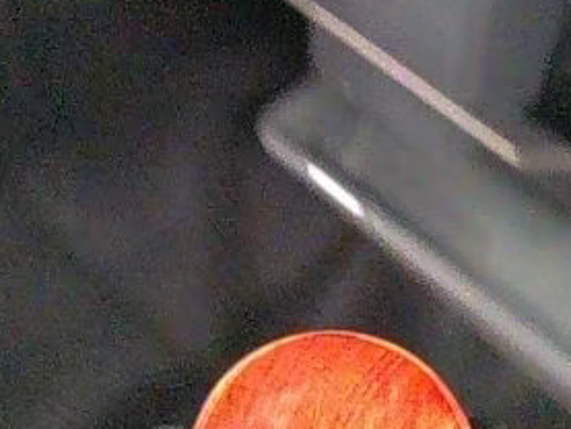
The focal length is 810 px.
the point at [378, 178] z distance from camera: 0.270 m
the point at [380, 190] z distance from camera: 0.267 m
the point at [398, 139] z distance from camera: 0.276 m
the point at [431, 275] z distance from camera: 0.252 m
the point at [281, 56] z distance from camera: 0.311 m
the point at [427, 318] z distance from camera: 0.254 m
